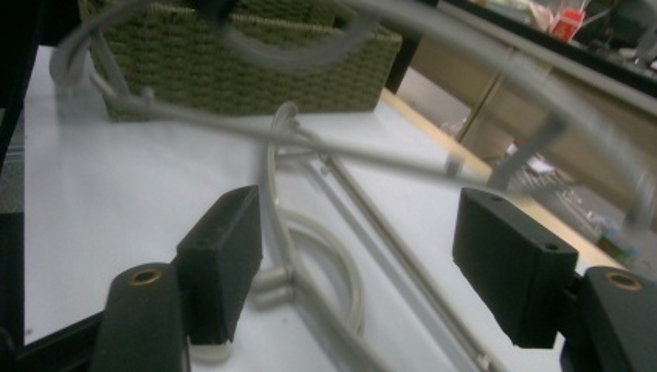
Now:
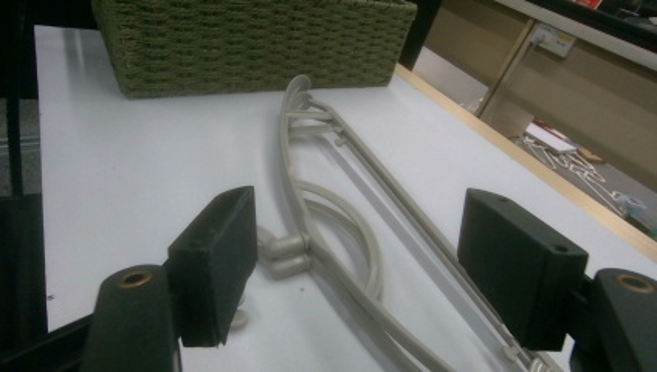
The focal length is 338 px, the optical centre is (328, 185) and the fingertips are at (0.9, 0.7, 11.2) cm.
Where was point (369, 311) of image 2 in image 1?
[349, 344]
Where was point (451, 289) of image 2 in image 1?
[429, 319]
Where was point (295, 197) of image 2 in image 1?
[280, 226]
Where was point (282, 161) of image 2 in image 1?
[268, 187]
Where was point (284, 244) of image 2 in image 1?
[268, 275]
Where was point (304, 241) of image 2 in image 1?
[288, 272]
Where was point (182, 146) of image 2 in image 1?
[168, 171]
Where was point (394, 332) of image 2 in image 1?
[372, 365]
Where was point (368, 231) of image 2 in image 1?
[349, 261]
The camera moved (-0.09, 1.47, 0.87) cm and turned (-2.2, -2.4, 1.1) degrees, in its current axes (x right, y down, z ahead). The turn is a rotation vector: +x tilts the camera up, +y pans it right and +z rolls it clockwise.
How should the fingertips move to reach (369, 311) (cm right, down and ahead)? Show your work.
Same point in image 1: (349, 344)
Lens distortion: small
Without the rotation = (349, 344) rotated by (2.2, 2.4, -1.1) degrees = (366, 328)
Parallax in y = 328 - 311 = 17 px
Pixels from centre = 328 - 185 = 143 px
Depth = (focal length × move down - pixels from centre × move ahead) / parallax = (338 × 1.47 - 143 × 0.87) / 17 = (496.86 - 124.41) / 17 = 372.45 / 17 = 21.9 cm
Right of the camera = (x - centre x) × depth / focal length = (369 - 328) × 21.9 / 338 = 2.7 cm
Down from the camera = (y - centre y) × depth / focal length = (311 - 185) × 21.9 / 338 = 8.2 cm
From the fingertips = (right, down, depth) - fingertips = (2.7, 8.2, 21.9) - (0.9, 0.7, 11.2) = (1.8, 7.5, 10.7) cm
Would the fingertips close on that exact spot? no
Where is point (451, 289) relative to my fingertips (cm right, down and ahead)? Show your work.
Same point in image 1: (429, 319)
Lens distortion: small
Without the rotation = (429, 319) rotated by (2.2, 2.4, -1.1) degrees = (446, 304)
Parallax in y = 304 - 289 = 15 px
Pixels from centre = 304 - 185 = 119 px
Depth = (focal length × move down - pixels from centre × move ahead) / parallax = (338 × 1.47 - 119 × 0.87) / 15 = (496.86 - 103.53) / 15 = 393.33 / 15 = 26.2 cm
Right of the camera = (x - centre x) × depth / focal length = (451 - 328) × 26.2 / 338 = 9.5 cm
Down from the camera = (y - centre y) × depth / focal length = (289 - 185) × 26.2 / 338 = 8.1 cm
From the fingertips = (right, down, depth) - fingertips = (9.5, 8.1, 26.2) - (0.9, 0.7, 11.2) = (8.6, 7.4, 15.0) cm
Would the fingertips close on that exact spot? no
